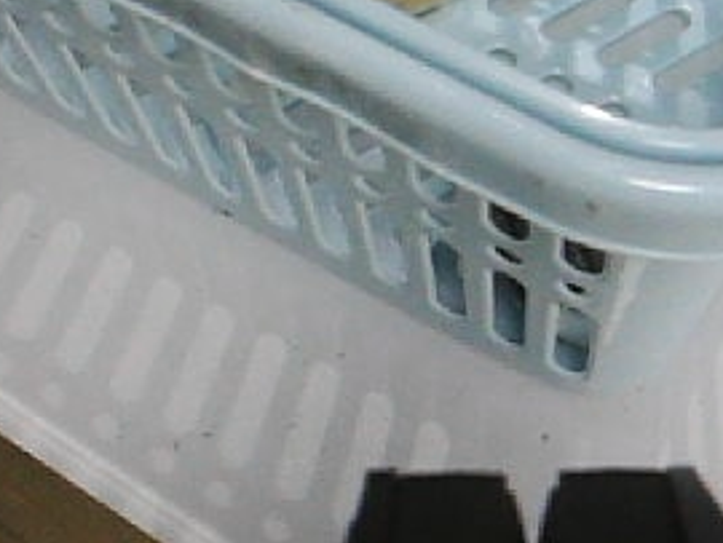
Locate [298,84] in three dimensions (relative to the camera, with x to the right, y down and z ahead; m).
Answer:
(-0.012, -0.035, 0.250)

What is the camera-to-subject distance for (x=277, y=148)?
34.4cm

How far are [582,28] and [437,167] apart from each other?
0.736 ft

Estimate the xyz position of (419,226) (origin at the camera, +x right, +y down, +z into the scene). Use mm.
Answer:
(14, -11, 331)

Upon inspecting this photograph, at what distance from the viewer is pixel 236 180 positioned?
388mm

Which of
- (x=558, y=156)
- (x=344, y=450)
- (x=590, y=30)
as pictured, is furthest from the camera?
(x=590, y=30)

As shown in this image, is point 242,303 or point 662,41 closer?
point 242,303

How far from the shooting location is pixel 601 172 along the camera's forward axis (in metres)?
0.22

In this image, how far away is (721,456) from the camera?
1.270 feet

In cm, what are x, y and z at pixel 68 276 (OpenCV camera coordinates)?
(-9.1, 0.1, 42.6)

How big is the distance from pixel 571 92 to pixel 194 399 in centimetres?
15.9

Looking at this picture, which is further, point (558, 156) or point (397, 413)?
point (397, 413)

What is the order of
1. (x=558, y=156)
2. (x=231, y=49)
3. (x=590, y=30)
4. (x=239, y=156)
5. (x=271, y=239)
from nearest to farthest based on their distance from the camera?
1. (x=558, y=156)
2. (x=231, y=49)
3. (x=239, y=156)
4. (x=271, y=239)
5. (x=590, y=30)

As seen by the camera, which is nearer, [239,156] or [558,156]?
[558,156]

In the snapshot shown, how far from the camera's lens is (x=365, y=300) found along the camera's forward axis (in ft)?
1.36

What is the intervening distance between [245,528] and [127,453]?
42 mm

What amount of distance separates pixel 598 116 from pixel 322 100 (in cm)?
5.6

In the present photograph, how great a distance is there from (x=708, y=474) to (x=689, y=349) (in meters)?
0.04

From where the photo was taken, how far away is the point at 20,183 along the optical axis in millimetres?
442

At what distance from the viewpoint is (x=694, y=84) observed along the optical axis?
0.44 meters

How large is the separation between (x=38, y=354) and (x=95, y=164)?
0.220 feet

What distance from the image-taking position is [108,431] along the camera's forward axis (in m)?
0.40

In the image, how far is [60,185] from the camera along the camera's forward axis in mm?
440
